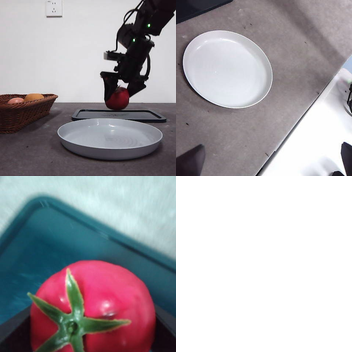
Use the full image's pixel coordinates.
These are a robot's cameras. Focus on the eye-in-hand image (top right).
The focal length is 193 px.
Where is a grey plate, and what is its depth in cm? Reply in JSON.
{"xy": [227, 68], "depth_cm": 41.7}
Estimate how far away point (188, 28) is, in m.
0.420
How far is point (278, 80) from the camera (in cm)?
47.0
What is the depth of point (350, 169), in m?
0.108
